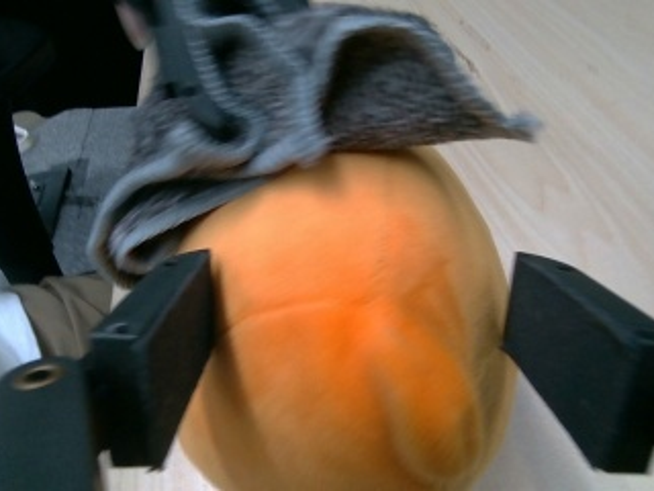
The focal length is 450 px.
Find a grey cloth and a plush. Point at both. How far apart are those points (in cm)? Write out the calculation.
Grey cloth: at (334, 76), depth ≈ 11.0 cm
Plush: at (354, 393), depth ≈ 9.5 cm
Gap in the image plane ≈ 7.4 cm
Depth gap = 11.0 - 9.5 = 1.5 cm
Total distance = √(gap in the image plane² + depth gap²) = √(7.4² + 1.5²) = 7.6 cm
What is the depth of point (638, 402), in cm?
6.5
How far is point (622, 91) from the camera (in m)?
0.309
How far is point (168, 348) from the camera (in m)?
0.070
